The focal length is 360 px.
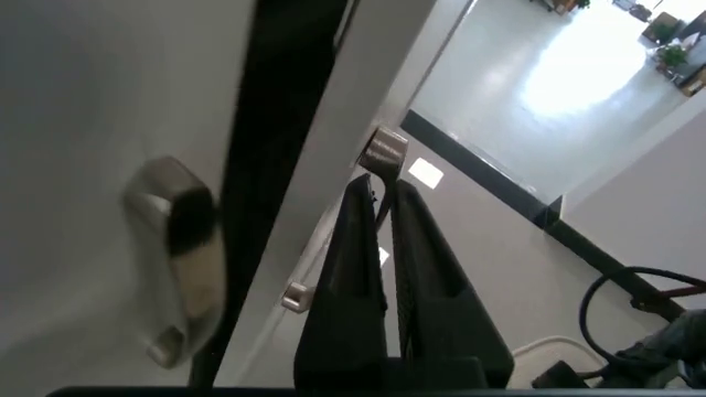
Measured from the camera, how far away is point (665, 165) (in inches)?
40.59

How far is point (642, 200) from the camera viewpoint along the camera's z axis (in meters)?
1.094

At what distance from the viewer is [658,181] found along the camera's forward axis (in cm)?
105.4

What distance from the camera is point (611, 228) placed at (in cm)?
117.8

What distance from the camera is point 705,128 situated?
3.113 feet

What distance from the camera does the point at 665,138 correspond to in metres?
1.012

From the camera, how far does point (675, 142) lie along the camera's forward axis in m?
1.001

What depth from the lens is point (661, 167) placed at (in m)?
1.038
